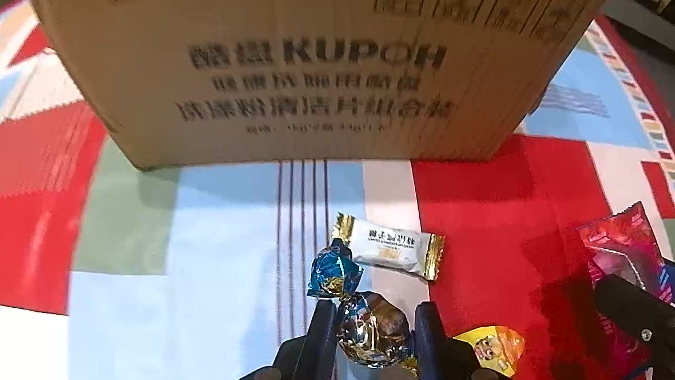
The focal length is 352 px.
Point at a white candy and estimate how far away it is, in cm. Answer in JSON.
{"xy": [389, 249], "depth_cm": 17.9}
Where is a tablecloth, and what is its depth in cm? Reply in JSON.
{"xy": [163, 234], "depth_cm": 17.3}
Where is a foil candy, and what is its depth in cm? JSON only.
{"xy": [374, 334], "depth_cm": 11.3}
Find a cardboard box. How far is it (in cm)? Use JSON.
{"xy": [317, 22], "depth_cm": 11.0}
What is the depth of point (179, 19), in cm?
9.6
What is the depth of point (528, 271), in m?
0.196
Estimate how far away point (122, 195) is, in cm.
17.7
